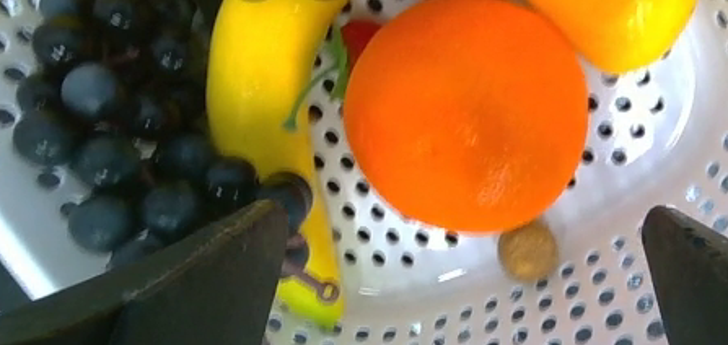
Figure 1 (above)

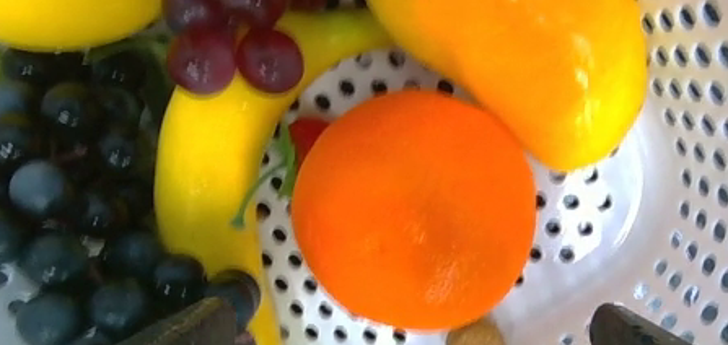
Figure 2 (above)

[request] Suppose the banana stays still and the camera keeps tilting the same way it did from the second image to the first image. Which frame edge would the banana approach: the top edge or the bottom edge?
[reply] The top edge
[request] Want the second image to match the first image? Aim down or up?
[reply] Down
